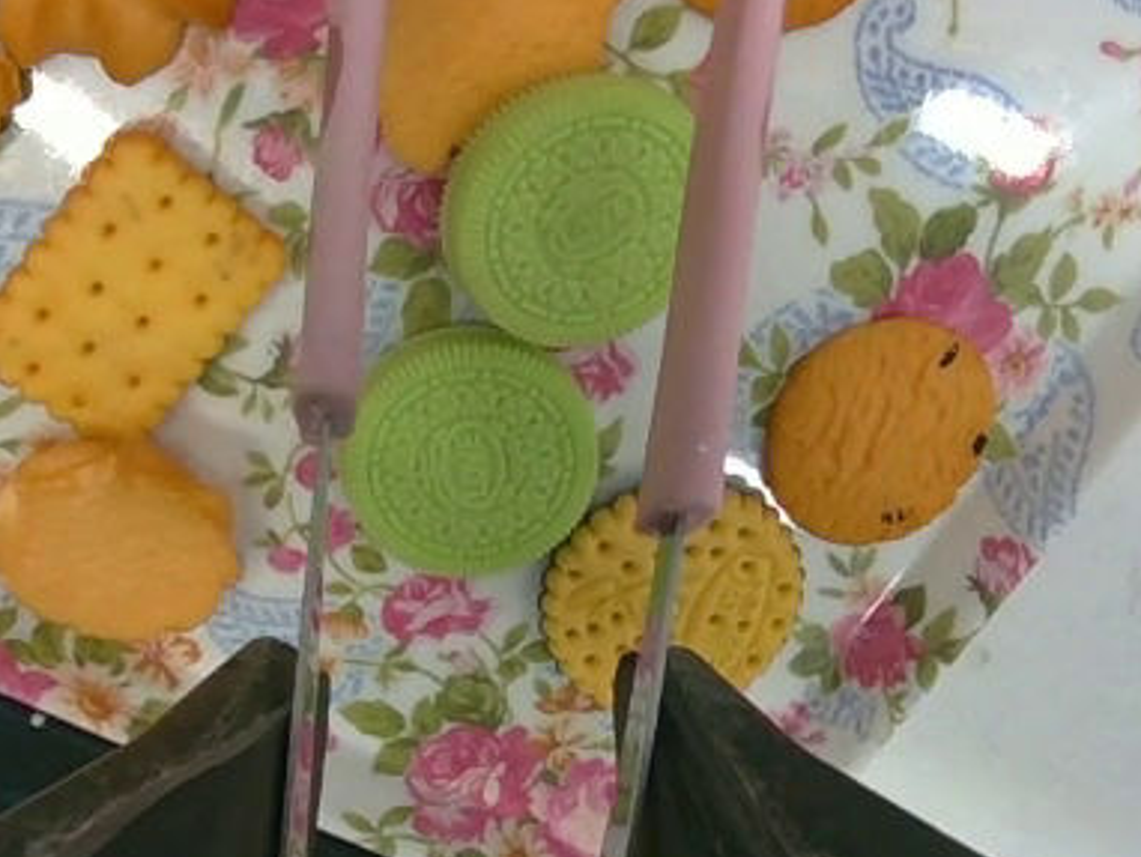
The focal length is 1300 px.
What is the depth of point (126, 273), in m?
0.202
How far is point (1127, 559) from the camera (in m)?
0.259
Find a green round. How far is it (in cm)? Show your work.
Location: (566, 183)
Endpoints: (544, 345), (581, 78)
Size in the image = √((581 - 544)² + (345 - 78)²) = 270 px
True size ≈ 4.2 cm
Distance from the camera = focal length · true size / size in the image = 1300 · 4.2 / 270 = 20.2 cm
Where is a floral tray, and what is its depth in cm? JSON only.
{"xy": [1064, 120], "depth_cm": 21.7}
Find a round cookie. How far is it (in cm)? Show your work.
Location: (882, 413)
Endpoints: (829, 538), (926, 323)
Size in the image = √((926 - 829)² + (538 - 323)²) = 236 px
True size ≈ 4.2 cm
Distance from the camera = focal length · true size / size in the image = 1300 · 4.2 / 236 = 23.1 cm
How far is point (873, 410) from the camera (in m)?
0.227
